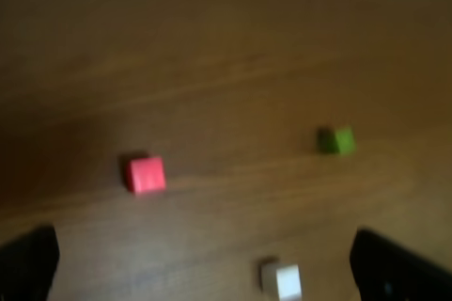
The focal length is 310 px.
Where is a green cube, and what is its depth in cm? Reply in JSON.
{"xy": [337, 139], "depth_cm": 34.5}
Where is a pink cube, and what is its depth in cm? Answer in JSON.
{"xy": [146, 174], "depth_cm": 24.9}
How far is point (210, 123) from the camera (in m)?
0.307
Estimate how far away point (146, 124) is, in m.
0.282
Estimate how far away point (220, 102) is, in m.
0.317
